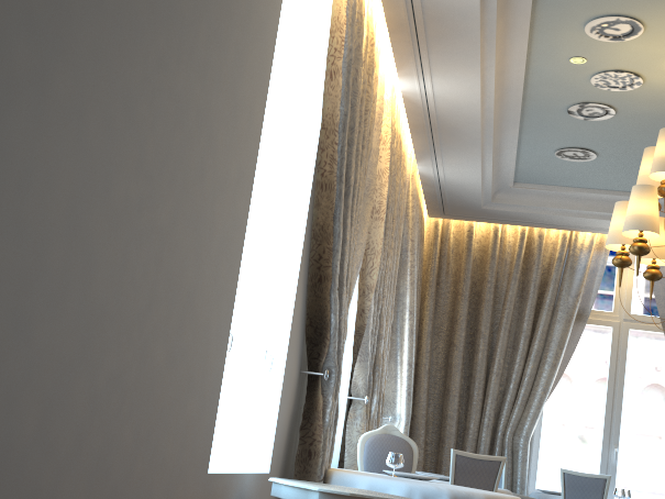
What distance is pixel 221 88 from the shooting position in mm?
4159

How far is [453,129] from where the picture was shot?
924 cm

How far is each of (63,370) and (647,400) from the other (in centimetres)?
1698

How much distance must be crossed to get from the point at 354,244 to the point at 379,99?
5.64 feet

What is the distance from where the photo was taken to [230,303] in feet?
15.2

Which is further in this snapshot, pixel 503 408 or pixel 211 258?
pixel 503 408

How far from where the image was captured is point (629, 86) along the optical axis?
8.34 m

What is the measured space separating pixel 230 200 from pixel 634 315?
357 inches

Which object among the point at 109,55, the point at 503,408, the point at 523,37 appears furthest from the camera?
the point at 503,408

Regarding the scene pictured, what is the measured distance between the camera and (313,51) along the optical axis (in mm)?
6435

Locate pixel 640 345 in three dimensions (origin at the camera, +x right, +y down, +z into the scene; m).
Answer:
(5.78, 1.81, 18.55)

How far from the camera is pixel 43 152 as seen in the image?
8.66 feet

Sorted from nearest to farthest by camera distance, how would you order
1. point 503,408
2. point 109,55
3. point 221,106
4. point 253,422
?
point 109,55 < point 221,106 < point 253,422 < point 503,408

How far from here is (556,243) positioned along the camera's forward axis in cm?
1241

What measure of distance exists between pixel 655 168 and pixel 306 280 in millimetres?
2714

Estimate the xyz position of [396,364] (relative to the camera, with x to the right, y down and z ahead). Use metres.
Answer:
(0.72, 1.30, 11.02)

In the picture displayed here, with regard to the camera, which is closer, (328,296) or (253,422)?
(253,422)

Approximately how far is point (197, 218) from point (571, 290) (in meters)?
8.86

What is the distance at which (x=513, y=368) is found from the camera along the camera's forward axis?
12007 millimetres

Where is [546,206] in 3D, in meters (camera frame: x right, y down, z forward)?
(2.52, -0.51, 11.64)

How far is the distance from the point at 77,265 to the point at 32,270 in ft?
0.93

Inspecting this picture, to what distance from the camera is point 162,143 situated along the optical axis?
353 cm

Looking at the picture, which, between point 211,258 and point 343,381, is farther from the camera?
point 343,381
